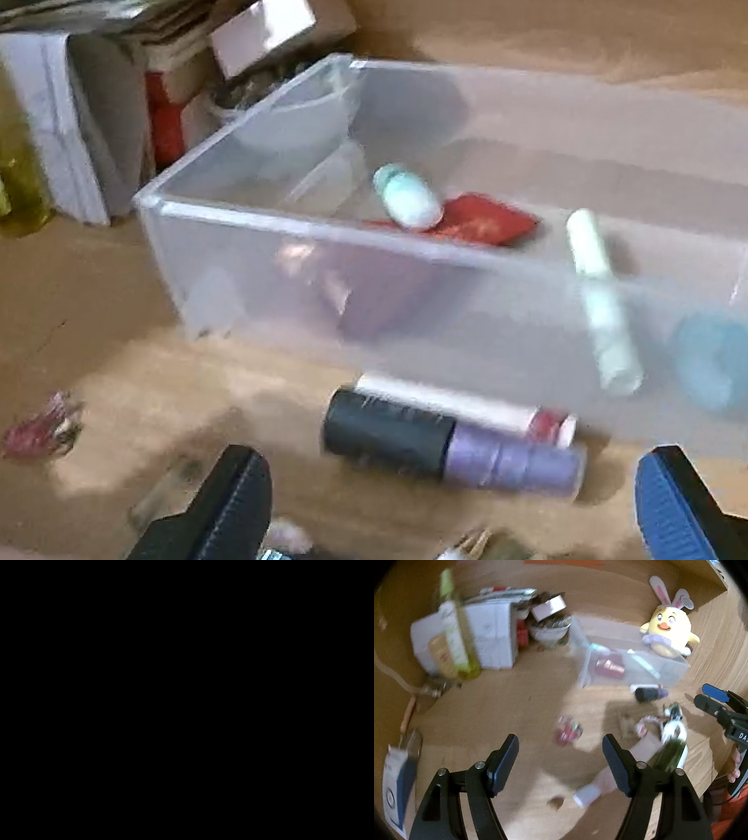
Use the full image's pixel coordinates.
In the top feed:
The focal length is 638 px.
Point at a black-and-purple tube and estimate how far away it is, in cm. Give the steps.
Pixel: (451, 445)
Endpoints: (325, 418), (581, 482)
Size in the image = sqrt((581 - 325)^2 + (482 - 418)^2) = 264 px
Real size ≈ 8.9 cm
Depth = focal length * real size / size in the image = 638 * 8.9 / 264 = 21.5 cm
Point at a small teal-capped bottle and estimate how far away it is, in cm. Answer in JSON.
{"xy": [407, 194], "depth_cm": 32.8}
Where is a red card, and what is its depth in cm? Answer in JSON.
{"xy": [488, 220], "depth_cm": 32.8}
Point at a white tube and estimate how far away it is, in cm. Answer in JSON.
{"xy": [606, 306], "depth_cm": 18.8}
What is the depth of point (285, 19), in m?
0.349
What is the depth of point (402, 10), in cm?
40.2
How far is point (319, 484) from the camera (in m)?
0.220
